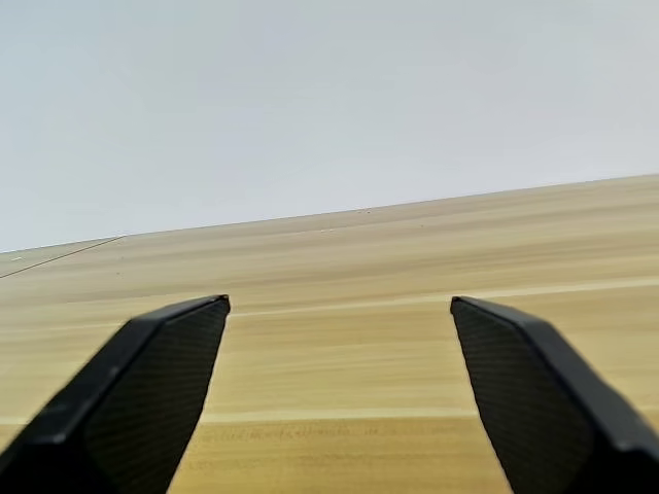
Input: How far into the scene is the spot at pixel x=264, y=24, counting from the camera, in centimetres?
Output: Around 45.9 cm.
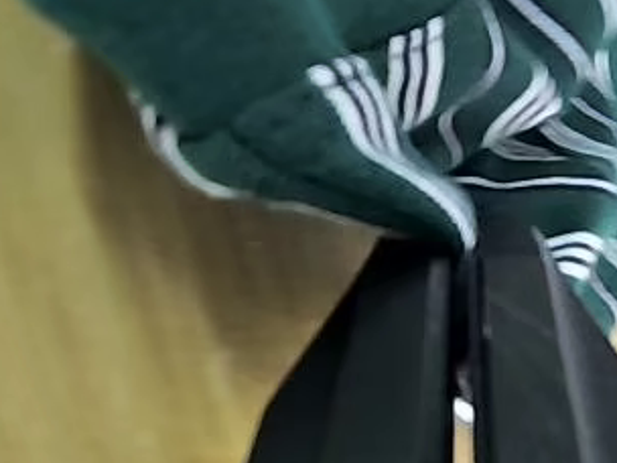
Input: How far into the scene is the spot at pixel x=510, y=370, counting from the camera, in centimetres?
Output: Around 6.1 cm.
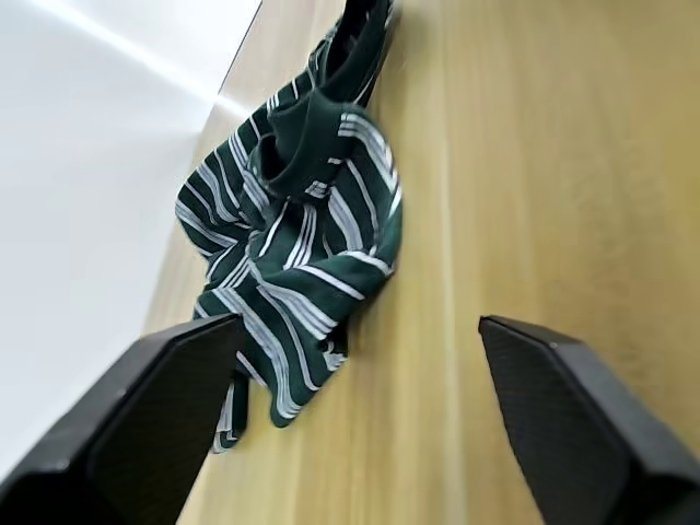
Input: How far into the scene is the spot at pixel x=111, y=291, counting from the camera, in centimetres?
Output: Around 65.5 cm.
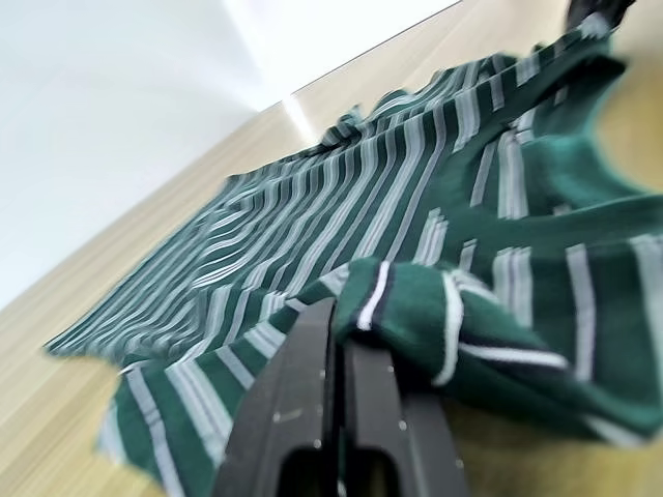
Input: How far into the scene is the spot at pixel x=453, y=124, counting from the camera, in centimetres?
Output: Around 22.9 cm.
